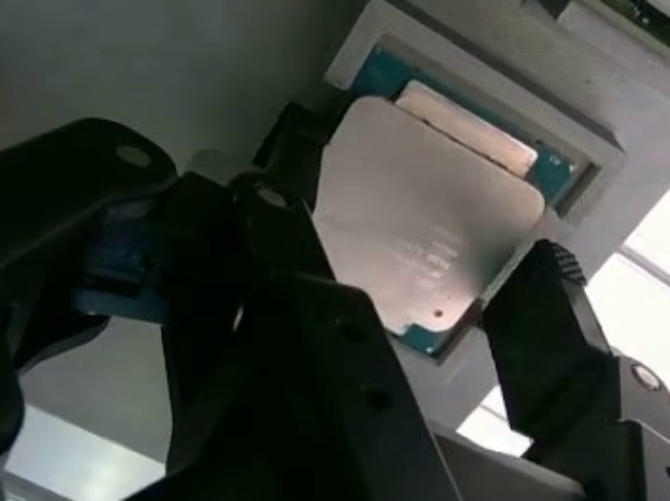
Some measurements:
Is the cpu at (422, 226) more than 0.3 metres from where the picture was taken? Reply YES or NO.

NO.

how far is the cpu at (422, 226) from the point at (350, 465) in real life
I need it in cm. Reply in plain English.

The cpu at (422, 226) lies at a distance from the point at (350, 465) of about 8.1 centimetres.

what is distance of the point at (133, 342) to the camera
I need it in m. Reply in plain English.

From the lens, the point at (133, 342) is about 0.183 metres away.

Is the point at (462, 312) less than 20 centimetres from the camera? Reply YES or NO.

YES.

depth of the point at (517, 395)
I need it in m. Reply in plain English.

Seen from the camera, the point at (517, 395) lies at a depth of 0.134 metres.

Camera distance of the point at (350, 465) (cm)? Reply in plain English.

Along the camera's viewing axis, the point at (350, 465) is 7.0 centimetres out.

